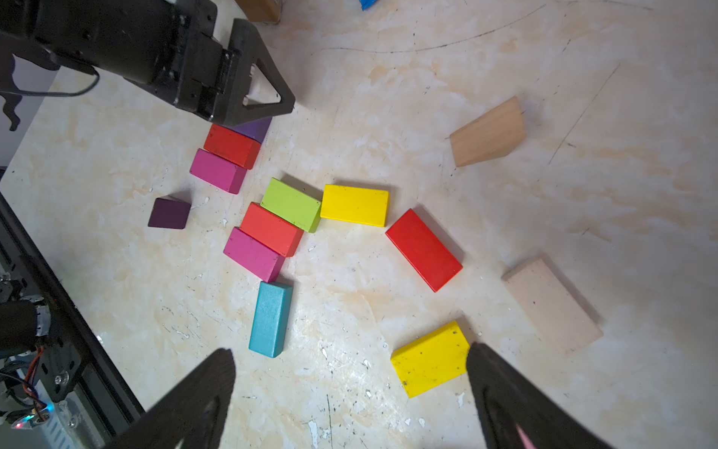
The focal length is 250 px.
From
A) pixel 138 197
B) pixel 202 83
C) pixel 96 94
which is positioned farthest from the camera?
pixel 96 94

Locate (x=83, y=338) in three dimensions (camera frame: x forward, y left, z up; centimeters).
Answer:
(31.7, 35.3, -13.6)

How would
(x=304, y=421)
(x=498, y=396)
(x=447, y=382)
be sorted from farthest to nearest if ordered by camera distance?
(x=304, y=421), (x=447, y=382), (x=498, y=396)

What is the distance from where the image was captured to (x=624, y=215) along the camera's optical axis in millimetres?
197

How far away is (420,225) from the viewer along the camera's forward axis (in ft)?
0.707

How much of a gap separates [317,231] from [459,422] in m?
0.191

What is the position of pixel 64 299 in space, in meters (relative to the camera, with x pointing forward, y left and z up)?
(0.332, 0.399, -0.095)

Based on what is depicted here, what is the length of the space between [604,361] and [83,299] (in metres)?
0.556

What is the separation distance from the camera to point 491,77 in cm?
22.5

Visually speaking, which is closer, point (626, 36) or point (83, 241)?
point (626, 36)

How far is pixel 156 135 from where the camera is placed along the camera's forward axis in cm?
31.4

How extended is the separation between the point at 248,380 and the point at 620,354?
0.312 metres

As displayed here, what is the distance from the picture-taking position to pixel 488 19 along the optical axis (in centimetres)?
22.9

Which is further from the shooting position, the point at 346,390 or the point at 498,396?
the point at 346,390

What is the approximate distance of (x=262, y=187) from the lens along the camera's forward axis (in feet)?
0.887

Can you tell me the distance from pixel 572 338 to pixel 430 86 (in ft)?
0.714

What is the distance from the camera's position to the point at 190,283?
284 mm

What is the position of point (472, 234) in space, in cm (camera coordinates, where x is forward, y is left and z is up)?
(22.0, -9.6, -0.7)

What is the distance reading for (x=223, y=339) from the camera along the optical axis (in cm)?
26.9

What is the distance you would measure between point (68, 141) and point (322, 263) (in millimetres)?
438

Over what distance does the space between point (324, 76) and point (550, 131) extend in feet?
0.705

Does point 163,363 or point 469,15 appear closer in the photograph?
point 469,15

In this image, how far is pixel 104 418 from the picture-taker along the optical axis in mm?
299
